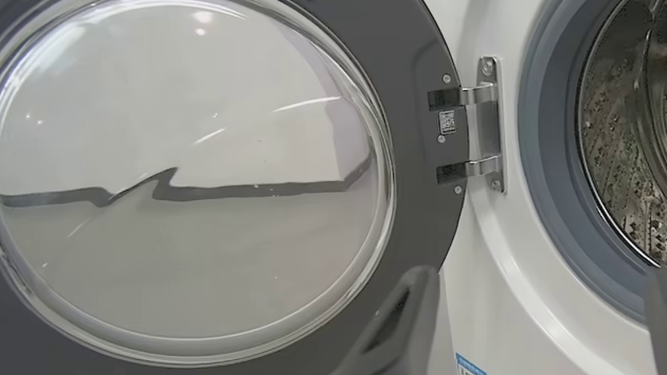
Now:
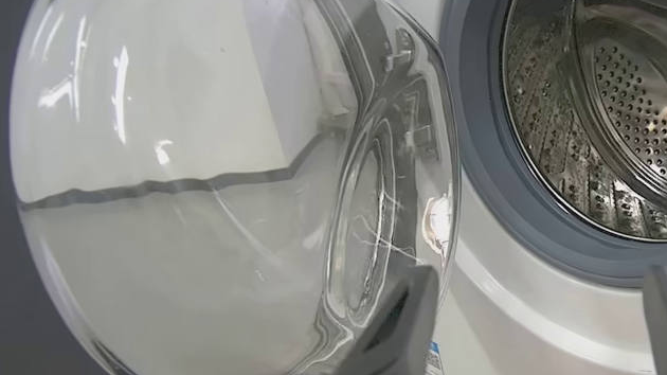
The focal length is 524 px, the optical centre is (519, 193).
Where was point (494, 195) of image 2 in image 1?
[560, 229]
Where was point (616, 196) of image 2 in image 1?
out of view
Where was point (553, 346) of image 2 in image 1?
out of view
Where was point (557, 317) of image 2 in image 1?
[616, 362]
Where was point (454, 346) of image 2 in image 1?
out of view
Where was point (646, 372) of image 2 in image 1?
out of view
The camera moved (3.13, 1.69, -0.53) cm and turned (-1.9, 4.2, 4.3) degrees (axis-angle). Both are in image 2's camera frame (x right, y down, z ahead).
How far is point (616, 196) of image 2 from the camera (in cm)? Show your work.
Match in image 1: out of view, so can't triangulate
Depth ≈ 74.8 cm
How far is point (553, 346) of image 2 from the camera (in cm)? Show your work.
Match in image 1: out of view, so can't triangulate
Depth ≈ 52.0 cm
